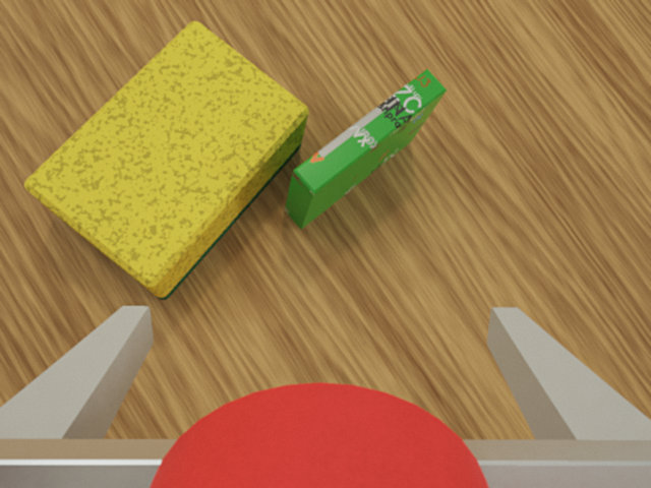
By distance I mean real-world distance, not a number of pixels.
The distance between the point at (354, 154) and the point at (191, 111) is 0.065 meters.
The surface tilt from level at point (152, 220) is 0 deg.
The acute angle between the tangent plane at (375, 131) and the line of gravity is 90 deg.
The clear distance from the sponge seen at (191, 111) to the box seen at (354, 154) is 0.013 meters.
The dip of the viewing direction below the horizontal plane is 74 deg.
